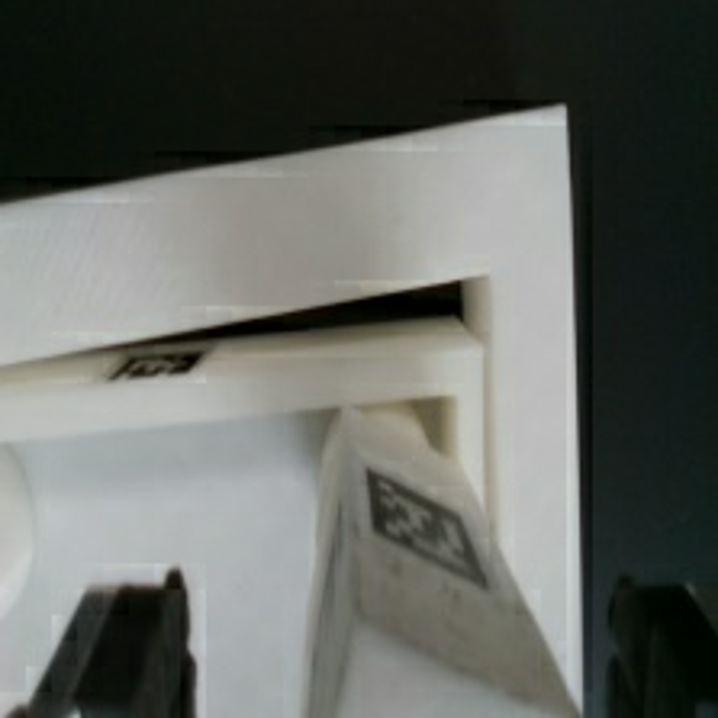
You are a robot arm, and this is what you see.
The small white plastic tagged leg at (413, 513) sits 9.3 centimetres from the camera.
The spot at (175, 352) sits 13.0 centimetres from the camera.
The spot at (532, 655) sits 7.2 centimetres from the camera.
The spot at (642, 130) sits 14.5 centimetres from the camera.
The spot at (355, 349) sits 12.4 centimetres from the camera.
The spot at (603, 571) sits 15.7 centimetres from the camera.
